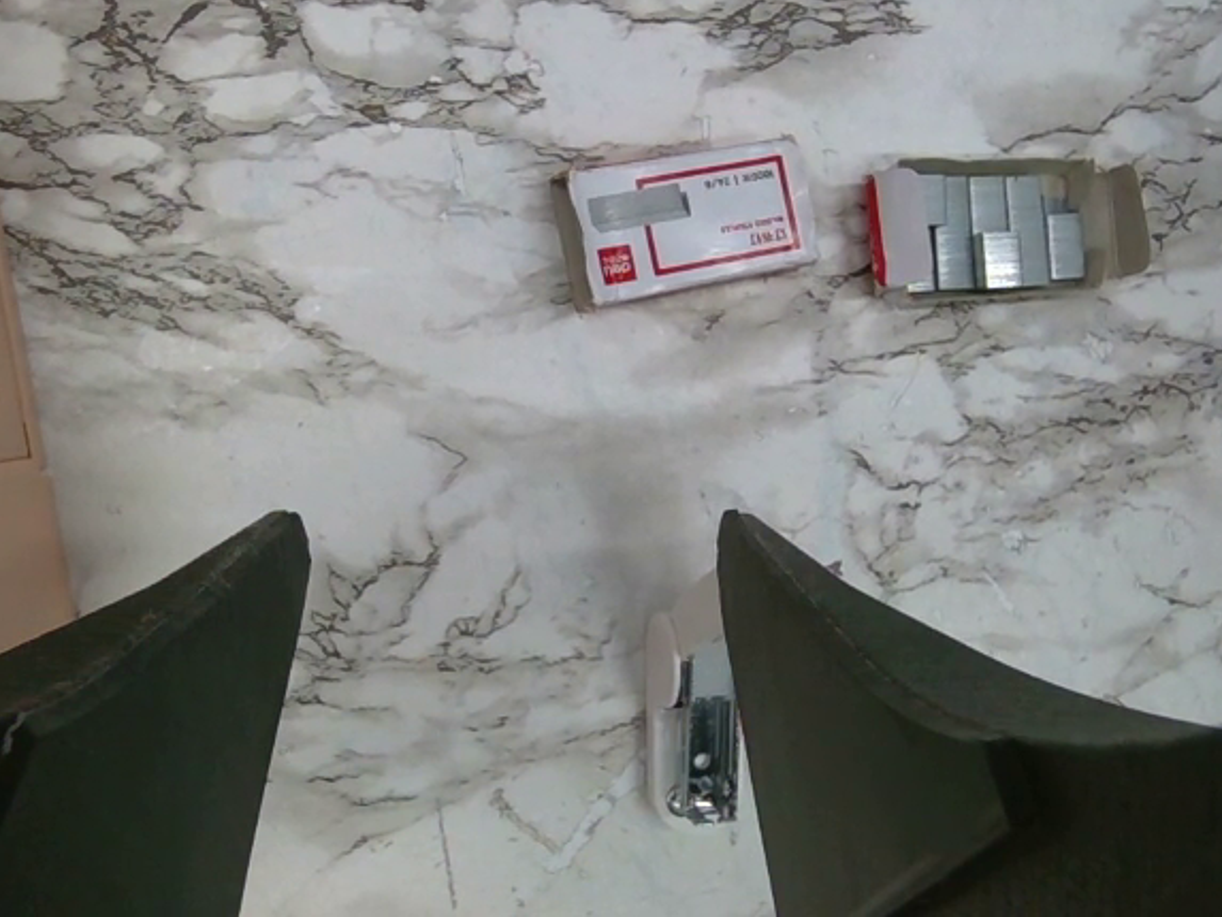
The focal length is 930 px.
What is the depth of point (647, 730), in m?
0.268
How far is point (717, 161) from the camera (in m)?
0.256
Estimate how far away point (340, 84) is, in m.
0.252
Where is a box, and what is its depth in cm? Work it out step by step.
Position in the image: (694, 218)
Edge pixels: (562, 242), (806, 193)
Apparent size = sqrt((806 - 562)^2 + (242 - 193)^2) = 249 px
Actual size ≈ 7.0 cm
Distance = focal length * actual size / apparent size = 930 * 7.0 / 249 = 26.1 cm
